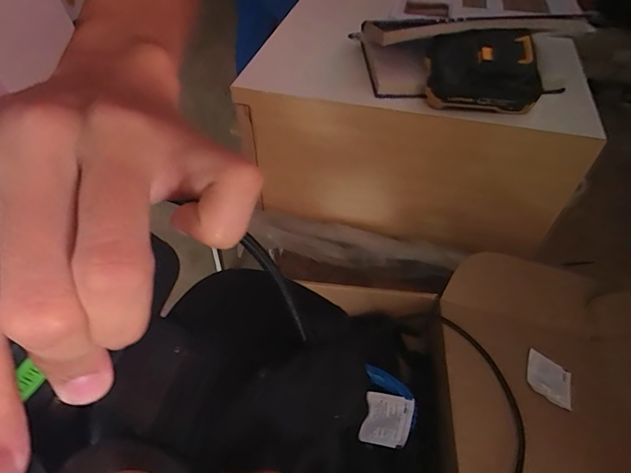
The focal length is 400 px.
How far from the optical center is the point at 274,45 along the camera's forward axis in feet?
3.428

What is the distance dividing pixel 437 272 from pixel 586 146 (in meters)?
0.208

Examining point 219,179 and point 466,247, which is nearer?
point 219,179

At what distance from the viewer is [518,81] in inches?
15.30

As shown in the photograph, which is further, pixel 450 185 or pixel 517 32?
pixel 450 185

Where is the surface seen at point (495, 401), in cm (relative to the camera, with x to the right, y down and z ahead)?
(17.7, 16.3, 39.3)

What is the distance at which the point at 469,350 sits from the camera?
0.422 meters

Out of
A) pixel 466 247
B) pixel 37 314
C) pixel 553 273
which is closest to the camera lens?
pixel 37 314

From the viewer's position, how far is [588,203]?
634 mm

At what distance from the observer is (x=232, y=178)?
0.374 ft

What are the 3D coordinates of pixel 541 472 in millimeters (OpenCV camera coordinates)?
(204, 213, 360)

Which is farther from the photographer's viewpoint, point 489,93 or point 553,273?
point 553,273

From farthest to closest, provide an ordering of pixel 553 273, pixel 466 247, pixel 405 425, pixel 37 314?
pixel 466 247 → pixel 553 273 → pixel 405 425 → pixel 37 314

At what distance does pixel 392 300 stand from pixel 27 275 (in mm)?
396

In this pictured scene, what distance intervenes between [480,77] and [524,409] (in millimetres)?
338

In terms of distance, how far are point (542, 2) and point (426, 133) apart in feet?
1.538

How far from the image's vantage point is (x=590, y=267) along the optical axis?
577 millimetres

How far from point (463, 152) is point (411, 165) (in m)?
0.062

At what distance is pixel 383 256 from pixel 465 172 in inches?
5.64

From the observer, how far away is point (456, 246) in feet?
1.805

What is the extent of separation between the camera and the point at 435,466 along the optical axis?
0.388 metres

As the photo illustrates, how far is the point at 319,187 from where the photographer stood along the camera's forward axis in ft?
1.810

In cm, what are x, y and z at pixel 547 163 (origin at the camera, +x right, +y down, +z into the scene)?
(25.0, -7.9, 43.0)
